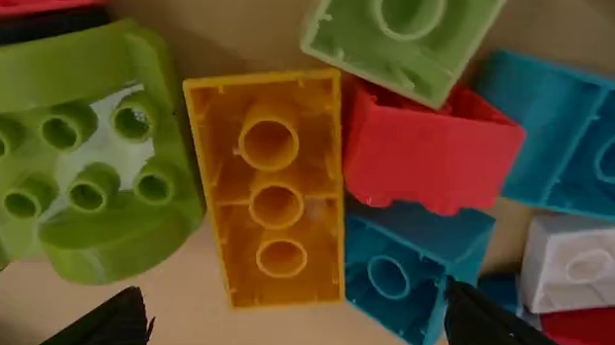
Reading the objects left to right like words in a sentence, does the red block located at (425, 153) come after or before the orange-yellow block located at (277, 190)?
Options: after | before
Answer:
after
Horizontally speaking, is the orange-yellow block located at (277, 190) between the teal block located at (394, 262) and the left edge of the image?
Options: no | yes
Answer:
yes
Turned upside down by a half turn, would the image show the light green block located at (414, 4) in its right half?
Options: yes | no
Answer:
no
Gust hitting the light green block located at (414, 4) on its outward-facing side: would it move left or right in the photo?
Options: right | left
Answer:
left
